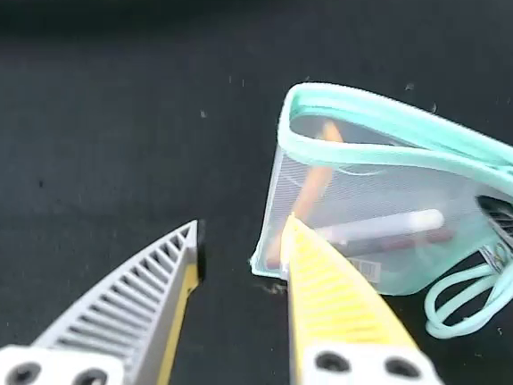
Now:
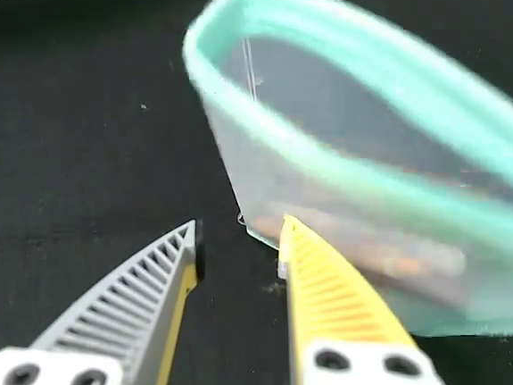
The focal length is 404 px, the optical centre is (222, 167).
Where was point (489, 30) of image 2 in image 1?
[512, 84]
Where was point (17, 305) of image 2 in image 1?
[92, 274]
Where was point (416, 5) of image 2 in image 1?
[450, 52]
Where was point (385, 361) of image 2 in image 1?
on the gripper
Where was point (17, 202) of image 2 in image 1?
[94, 191]
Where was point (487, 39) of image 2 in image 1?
[509, 93]
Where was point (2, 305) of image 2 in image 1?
[80, 273]
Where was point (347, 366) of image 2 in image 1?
on the gripper
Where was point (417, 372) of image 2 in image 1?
on the gripper
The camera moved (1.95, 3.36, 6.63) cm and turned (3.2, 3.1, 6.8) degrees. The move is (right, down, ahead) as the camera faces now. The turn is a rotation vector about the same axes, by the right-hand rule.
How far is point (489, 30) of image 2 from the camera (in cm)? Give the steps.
Match in image 1: (512, 84)
Lens distortion: small
With the camera's turn undone = (512, 84) rotated by (-3.2, -3.1, -6.8) degrees = (467, 79)
Disparity in y = 79 - 30 = 49 px
Pixels from centre = 79 - 167 = -88 px
Depth = (focal length * move down - pixels from centre * move ahead) / disparity = (404 * 3.36 - (-88) * 6.63) / 49 = (1357.44 - (-583.44)) / 49 = 1940.88 / 49 = 39.6 cm
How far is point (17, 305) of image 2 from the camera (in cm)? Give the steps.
Match in image 1: (92, 274)
Lens distortion: small
With the camera's turn undone = (92, 274) rotated by (-3.2, -3.1, -6.8) degrees = (80, 317)
Disparity in x = 80 - 17 = 63 px
Pixels from centre = 80 - 222 = -142 px
Depth = (focal length * move right - pixels from centre * move ahead) / disparity = (404 * 1.95 - (-142) * 6.63) / 63 = (787.8 - (-941.46)) / 63 = 1729.26 / 63 = 27.4 cm
